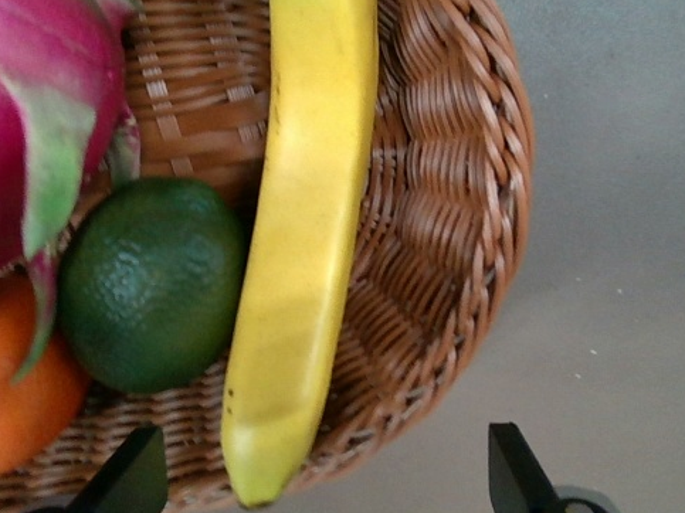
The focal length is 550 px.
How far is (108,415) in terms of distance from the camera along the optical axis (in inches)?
9.11

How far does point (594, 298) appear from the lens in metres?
0.25

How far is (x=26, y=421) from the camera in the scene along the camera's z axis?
0.20 m

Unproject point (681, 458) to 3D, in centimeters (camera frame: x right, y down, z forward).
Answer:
(17.2, 10.3, 27.4)

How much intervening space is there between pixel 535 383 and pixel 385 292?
0.10 meters

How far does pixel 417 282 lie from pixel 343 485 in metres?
0.14

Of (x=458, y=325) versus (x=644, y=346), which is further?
(x=644, y=346)

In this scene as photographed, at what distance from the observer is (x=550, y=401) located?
26.8cm

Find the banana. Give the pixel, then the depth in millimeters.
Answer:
(311, 176), 183 millimeters

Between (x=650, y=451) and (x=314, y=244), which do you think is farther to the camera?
(x=650, y=451)

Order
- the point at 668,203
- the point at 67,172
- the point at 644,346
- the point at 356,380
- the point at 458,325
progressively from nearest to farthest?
the point at 67,172 → the point at 458,325 → the point at 356,380 → the point at 668,203 → the point at 644,346

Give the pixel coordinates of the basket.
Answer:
(453, 218)

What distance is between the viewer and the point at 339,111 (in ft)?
0.58

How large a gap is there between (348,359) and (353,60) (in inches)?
4.42

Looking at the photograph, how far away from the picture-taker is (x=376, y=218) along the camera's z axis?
229 mm

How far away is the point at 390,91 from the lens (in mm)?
214

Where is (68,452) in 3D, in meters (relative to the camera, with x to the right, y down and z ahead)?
(-0.109, 0.078, 0.225)

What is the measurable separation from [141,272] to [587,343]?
201 mm

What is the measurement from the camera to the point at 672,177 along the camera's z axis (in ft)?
0.77
